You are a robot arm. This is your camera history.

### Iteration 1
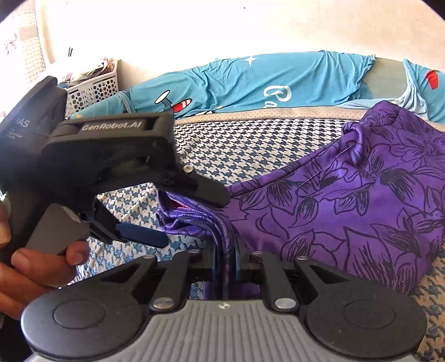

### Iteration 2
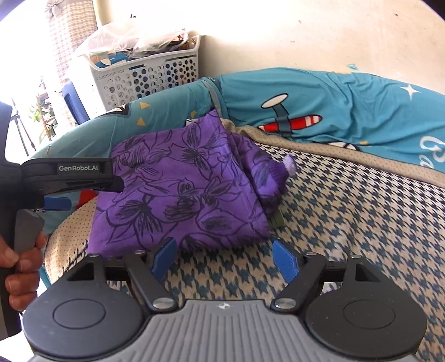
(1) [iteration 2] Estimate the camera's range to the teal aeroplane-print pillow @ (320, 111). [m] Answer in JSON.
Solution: {"estimate_m": 0.402}
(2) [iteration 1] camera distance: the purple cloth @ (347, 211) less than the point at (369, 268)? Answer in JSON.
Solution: {"estimate": false}
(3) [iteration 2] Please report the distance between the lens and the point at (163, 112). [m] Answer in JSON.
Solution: {"estimate_m": 0.433}
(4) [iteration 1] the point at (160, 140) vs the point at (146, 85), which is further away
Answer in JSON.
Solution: {"estimate": "point at (146, 85)"}
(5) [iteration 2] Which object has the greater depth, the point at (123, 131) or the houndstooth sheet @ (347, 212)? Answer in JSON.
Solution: {"estimate": "point at (123, 131)"}
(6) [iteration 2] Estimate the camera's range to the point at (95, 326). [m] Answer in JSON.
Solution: {"estimate_m": 0.039}
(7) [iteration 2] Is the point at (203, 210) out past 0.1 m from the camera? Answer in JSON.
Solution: {"estimate": true}
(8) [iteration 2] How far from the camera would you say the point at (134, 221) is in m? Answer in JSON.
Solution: {"estimate_m": 0.231}
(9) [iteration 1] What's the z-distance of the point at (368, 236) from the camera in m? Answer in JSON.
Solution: {"estimate_m": 0.160}
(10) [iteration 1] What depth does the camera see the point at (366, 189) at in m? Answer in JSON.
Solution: {"estimate_m": 0.198}
